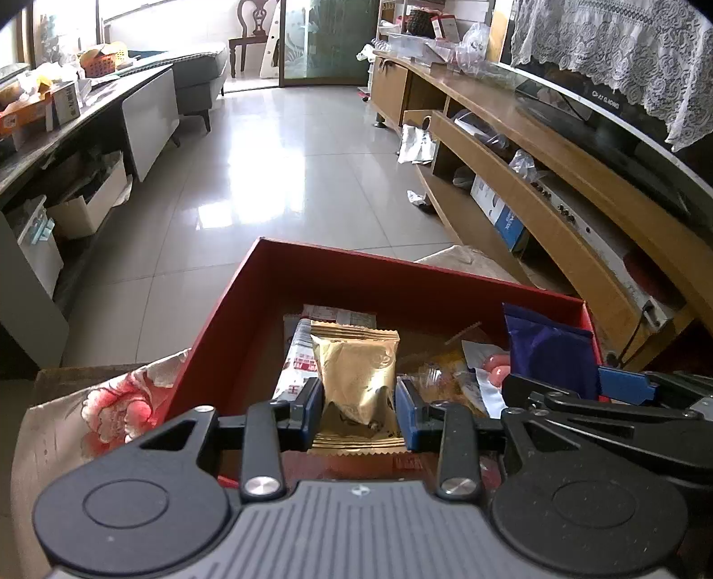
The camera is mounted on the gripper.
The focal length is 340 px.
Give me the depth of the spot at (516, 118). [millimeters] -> Approximately 514 millimeters.
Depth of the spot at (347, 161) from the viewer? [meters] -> Approximately 1.172 meters.
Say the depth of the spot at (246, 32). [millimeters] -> Approximately 2423 millimeters.
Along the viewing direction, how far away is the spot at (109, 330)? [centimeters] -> Approximately 57.1 centimeters.
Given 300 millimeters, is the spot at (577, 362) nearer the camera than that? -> Yes.
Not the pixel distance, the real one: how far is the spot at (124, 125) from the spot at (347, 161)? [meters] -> Approximately 0.779 meters.
